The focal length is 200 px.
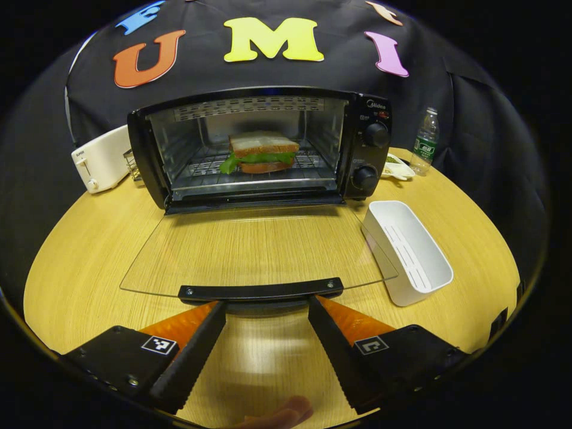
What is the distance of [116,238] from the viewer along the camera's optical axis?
21.2 cm

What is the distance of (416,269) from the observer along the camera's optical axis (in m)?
0.185

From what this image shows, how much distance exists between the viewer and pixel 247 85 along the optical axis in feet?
1.535

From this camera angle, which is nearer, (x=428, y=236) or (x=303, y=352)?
(x=303, y=352)

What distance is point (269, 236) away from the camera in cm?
23.6

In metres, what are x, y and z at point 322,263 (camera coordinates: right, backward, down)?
(0.041, -0.204, 0.061)

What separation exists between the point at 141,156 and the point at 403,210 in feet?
1.158

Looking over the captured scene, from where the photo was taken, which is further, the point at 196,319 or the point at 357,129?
the point at 357,129

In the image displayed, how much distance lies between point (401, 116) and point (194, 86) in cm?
76.7

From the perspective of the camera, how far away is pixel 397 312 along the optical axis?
0.149 m

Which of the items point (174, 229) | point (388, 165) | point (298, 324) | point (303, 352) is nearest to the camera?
point (303, 352)

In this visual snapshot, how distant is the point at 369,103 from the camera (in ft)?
0.576

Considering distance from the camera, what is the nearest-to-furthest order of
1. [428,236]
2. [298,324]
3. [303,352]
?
[303,352] < [298,324] < [428,236]

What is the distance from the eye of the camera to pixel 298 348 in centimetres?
12.8

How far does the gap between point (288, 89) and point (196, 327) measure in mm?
252

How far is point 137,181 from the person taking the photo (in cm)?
32.6

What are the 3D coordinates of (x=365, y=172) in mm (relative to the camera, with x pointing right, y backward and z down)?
(107, -235, -63)

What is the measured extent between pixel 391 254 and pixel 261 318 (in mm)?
145

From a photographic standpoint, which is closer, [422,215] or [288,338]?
[288,338]

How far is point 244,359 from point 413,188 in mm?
438

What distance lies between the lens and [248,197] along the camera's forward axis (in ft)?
0.860

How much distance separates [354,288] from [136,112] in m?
0.334

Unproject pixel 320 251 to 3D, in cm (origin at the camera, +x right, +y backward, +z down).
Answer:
(4.1, -21.8, 4.9)
